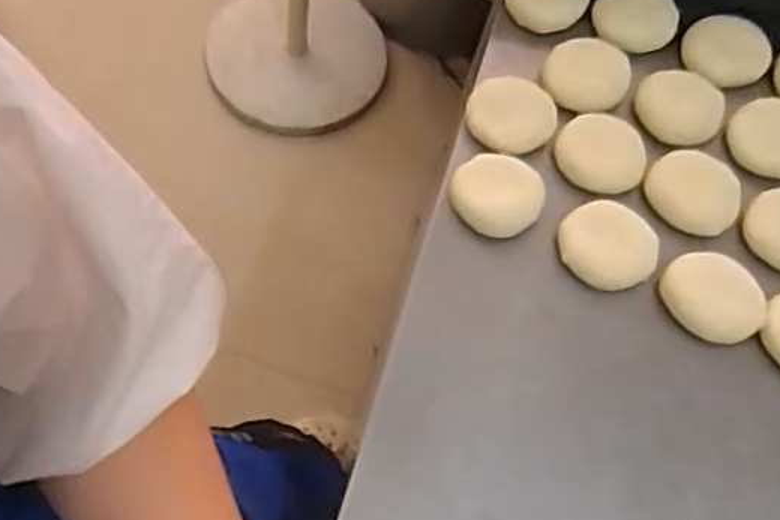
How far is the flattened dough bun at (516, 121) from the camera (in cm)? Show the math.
Endpoints: (464, 116), (558, 116)
True size ~ 7.5 cm
Size in pixels = 558 - 464 = 94 px
Focal length ~ 840 px
Depth = focal length * true size / size in pixels = 840 * 7.5 / 94 = 67.0 cm
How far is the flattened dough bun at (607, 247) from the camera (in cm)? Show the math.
Endpoints: (556, 246), (660, 246)
True size ~ 7.6 cm
Size in pixels = 660 - 556 = 104 px
Depth = focal length * true size / size in pixels = 840 * 7.6 / 104 = 61.4 cm
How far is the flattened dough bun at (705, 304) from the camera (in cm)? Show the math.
Endpoints: (658, 298), (766, 298)
True size ~ 7.7 cm
Size in pixels = 766 - 658 = 108 px
Depth = focal length * true size / size in pixels = 840 * 7.7 / 108 = 59.9 cm
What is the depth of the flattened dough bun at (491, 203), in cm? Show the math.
Endpoints: (448, 197), (545, 197)
True size ~ 7.3 cm
Size in pixels = 545 - 448 = 97 px
Depth = focal length * true size / size in pixels = 840 * 7.3 / 97 = 63.2 cm
